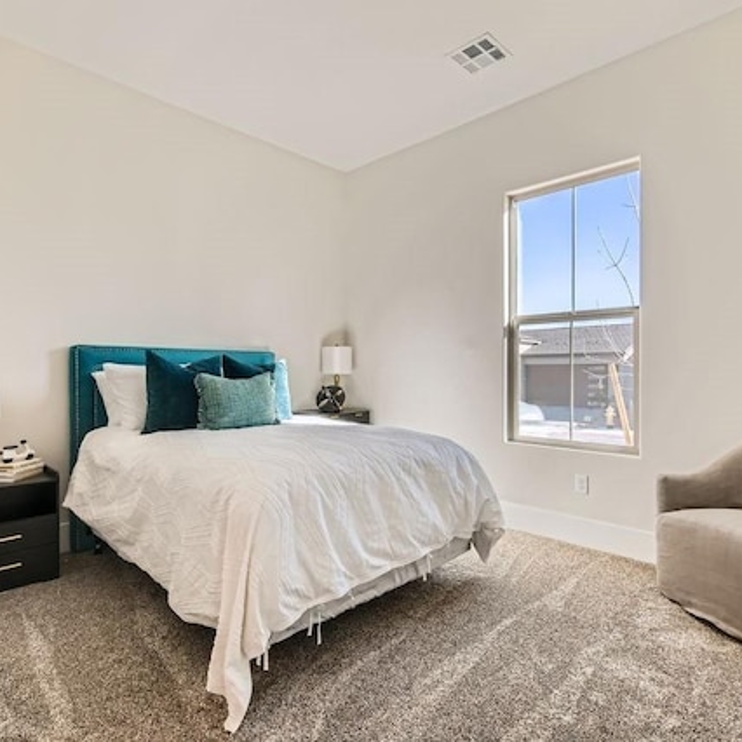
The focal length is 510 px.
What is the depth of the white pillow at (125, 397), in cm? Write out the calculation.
Edges: (122, 364), (123, 429)
True size: about 38.6 cm
Apparent size = sqrt((123 - 122)^2 + (429 - 364)^2) = 65 px
Distance from the camera = focal length * true size / apparent size = 510 * 38.6 / 65 = 302.9 cm
